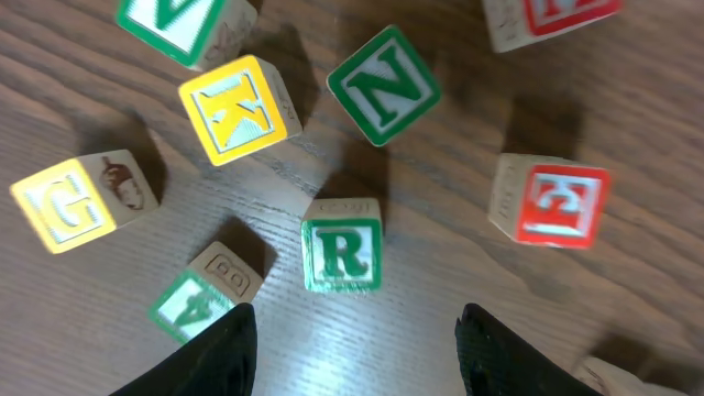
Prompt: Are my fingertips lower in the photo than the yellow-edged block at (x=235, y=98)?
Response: Yes.

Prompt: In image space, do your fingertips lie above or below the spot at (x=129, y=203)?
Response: Below.

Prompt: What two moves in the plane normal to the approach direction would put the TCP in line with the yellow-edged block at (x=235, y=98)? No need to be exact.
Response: 2 inches to the left and 2 inches up.

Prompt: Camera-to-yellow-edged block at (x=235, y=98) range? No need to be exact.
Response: Approx. 5 inches.

